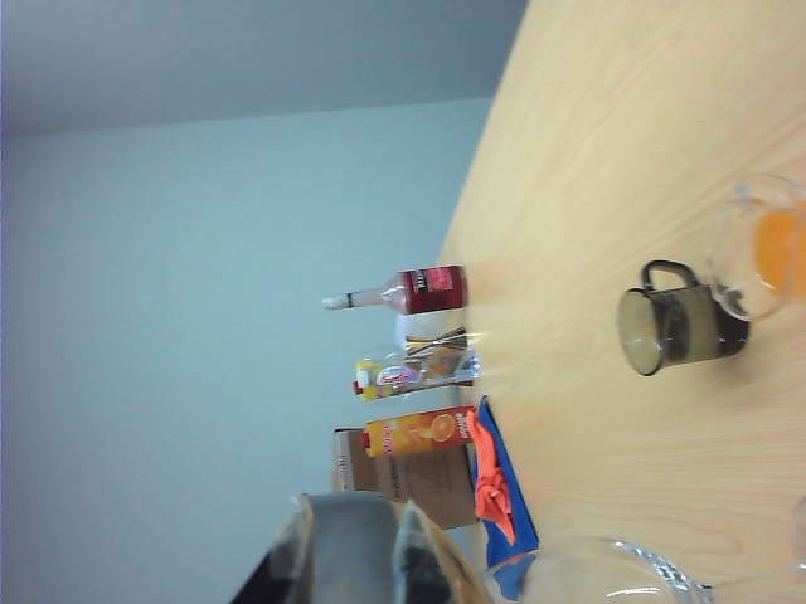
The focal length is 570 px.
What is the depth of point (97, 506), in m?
2.113
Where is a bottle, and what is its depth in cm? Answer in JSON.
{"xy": [423, 290], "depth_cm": 114.1}
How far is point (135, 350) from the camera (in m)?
2.298
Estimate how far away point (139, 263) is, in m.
2.415
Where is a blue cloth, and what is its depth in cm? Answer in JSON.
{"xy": [499, 541], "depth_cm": 114.0}
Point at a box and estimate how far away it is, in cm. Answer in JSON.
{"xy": [432, 478], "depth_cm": 134.3}
